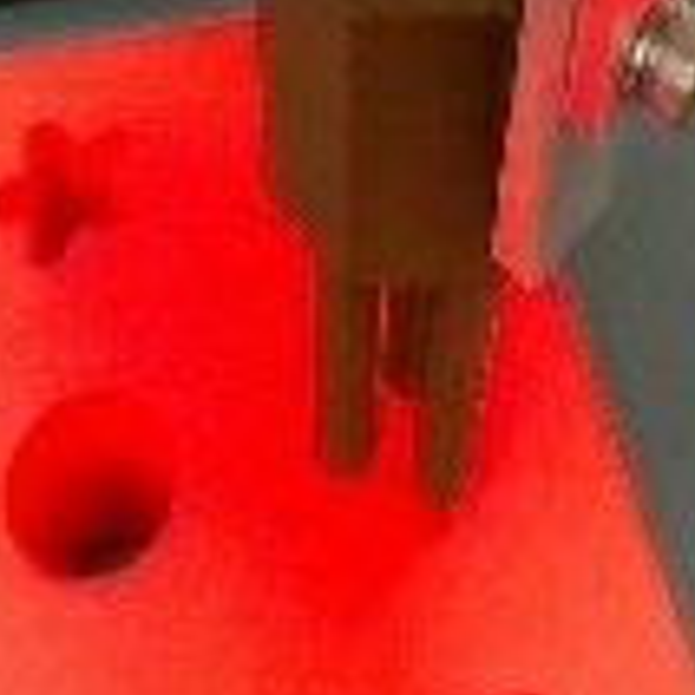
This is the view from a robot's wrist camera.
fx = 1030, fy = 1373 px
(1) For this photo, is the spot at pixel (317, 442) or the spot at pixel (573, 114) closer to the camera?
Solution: the spot at pixel (573, 114)
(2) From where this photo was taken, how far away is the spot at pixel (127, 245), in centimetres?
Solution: ~24.8 centimeters
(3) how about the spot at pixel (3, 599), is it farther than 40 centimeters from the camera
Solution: no
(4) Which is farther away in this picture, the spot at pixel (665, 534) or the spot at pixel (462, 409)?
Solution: the spot at pixel (665, 534)
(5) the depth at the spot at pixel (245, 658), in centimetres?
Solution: ~20.1 centimeters
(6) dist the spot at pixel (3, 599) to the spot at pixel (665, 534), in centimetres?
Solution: ~16.9 centimeters
